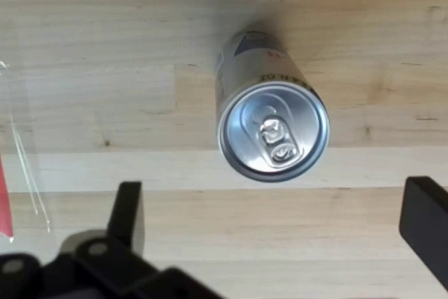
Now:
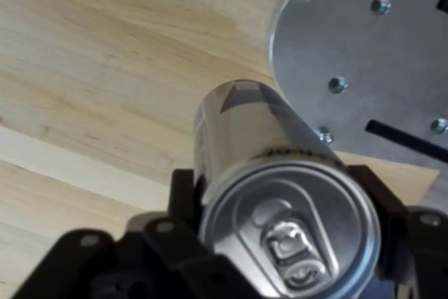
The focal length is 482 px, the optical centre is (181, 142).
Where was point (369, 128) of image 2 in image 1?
out of view
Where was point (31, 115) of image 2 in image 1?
[344, 121]
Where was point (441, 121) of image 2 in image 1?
out of view
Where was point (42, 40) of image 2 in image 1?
[340, 24]
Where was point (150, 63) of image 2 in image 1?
out of view
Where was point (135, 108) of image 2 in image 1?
out of view
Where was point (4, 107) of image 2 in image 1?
hidden
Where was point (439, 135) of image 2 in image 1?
out of view
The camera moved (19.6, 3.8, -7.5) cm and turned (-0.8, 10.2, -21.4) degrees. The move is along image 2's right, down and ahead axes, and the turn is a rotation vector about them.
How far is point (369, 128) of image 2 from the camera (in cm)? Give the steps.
In image 1: out of view, so can't triangulate
Depth ≈ 42.5 cm
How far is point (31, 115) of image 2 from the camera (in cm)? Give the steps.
In image 1: (344, 121)
Lens distortion: small
Corrected for the turn = (344, 121) rotated by (0.8, -10.2, 21.4) degrees = (253, 158)
Parallax in x = 253 - 31 = 222 px
Pixels from centre = 253 - 181 = 72 px
Depth = (focal length * move right - pixels from centre * move ahead) / parallax = (482 * 19.6 - 72 * (-7.5)) / 222 = (9447.2 - (-540)) / 222 = 9987.2 / 222 = 45.0 cm
